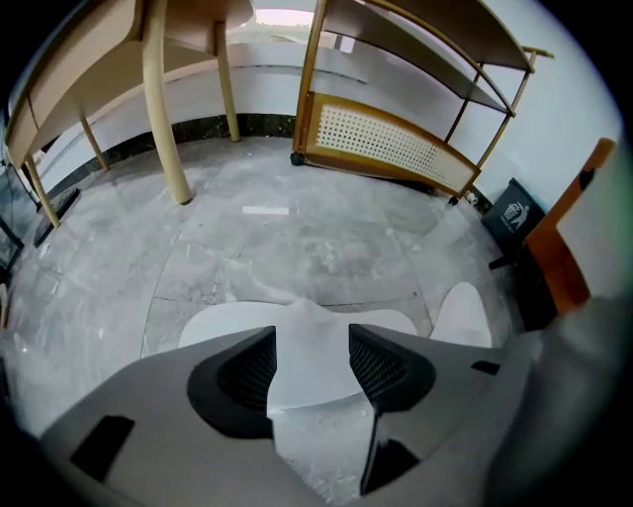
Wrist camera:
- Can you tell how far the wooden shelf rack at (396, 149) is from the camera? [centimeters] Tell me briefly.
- Around 32.0cm.
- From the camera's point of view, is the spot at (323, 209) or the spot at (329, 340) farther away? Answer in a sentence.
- The spot at (323, 209) is more distant.
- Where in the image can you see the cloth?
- I can't tell, because I don't see any cloth.
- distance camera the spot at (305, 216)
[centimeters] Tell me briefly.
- 24.9cm.
